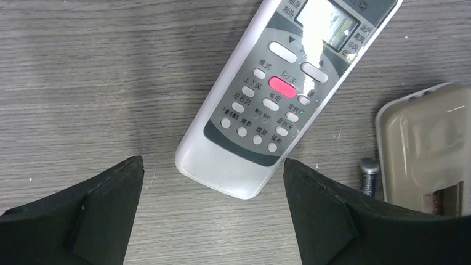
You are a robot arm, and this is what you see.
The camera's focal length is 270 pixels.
Is the statement 'the battery at column 370, row 165 is to the right of the gripper, as the camera sees it' false or true? true
With depth measured from the camera, does `depth(the battery at column 370, row 165) > depth(the white remote)` hold? yes
Taking image rows numbered from the bottom, is the row of the battery at column 370, row 165 minus the row of the white remote positive or negative? negative
If the battery at column 370, row 165 were moved to exactly where the white remote is, would it look bigger in the photo? yes
A vertical line starts at the photo's centre and slides sideways. To cross the white remote before reaching a side edge, which way should it slide, left or right? right
